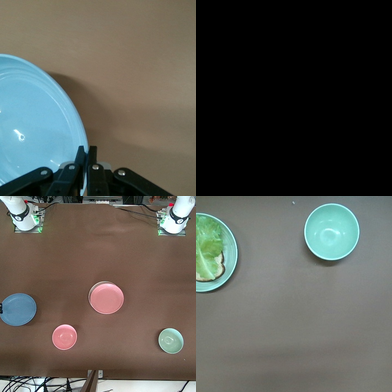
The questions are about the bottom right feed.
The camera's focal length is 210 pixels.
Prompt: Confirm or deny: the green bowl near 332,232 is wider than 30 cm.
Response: No.

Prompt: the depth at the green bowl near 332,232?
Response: About 0.56 m.

